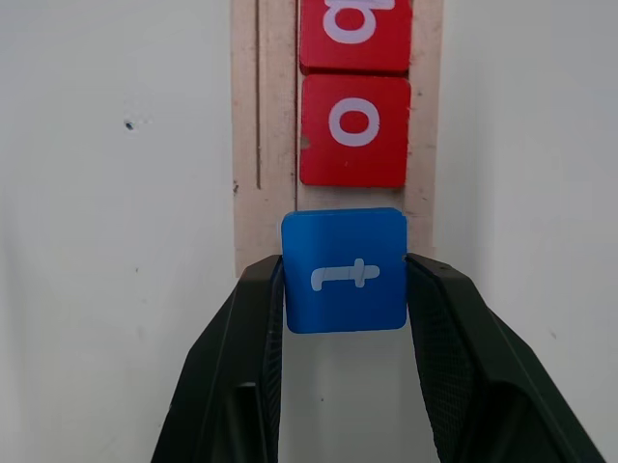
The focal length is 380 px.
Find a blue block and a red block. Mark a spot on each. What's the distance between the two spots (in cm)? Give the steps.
Blue block: at (344, 265), depth ~ 9.4 cm
Red block: at (354, 115), depth ~ 10.8 cm
Offset in the image plane ~ 4.2 cm
Depth offset = 10.8 - 9.4 = 1.4 cm
Straight-line distance = sqrt(offset in the image plane**2 + depth offset**2) = sqrt(4.2**2 + 1.4**2) = 4.4 cm
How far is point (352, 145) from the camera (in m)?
0.109
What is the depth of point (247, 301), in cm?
7.4
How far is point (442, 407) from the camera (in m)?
0.072
